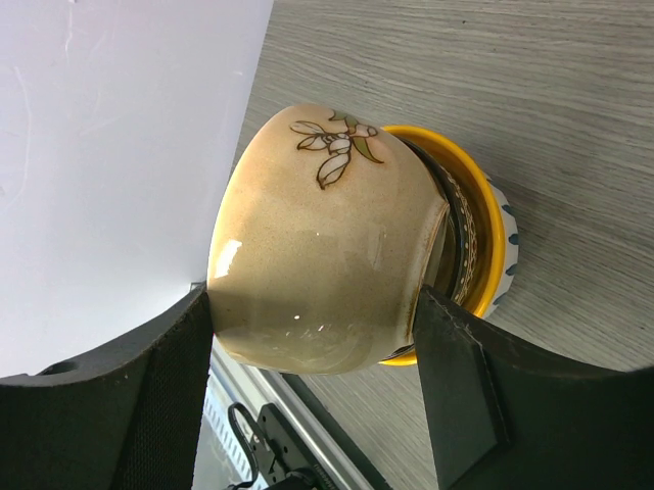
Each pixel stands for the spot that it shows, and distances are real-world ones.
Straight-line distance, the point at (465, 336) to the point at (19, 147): 42.6 centimetres.
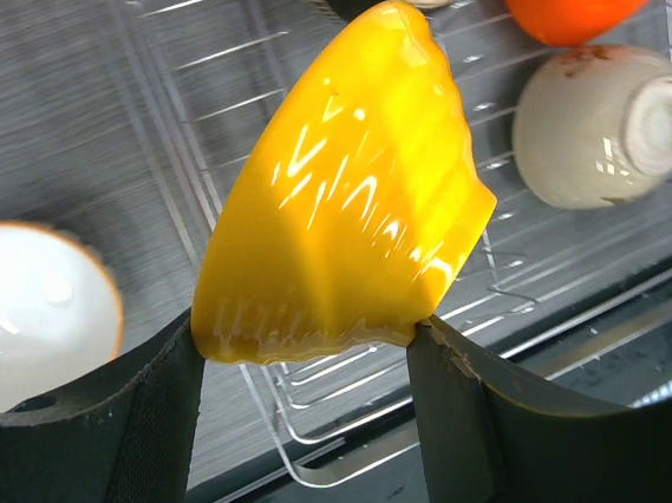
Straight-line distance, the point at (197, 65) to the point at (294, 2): 7.4 centimetres.
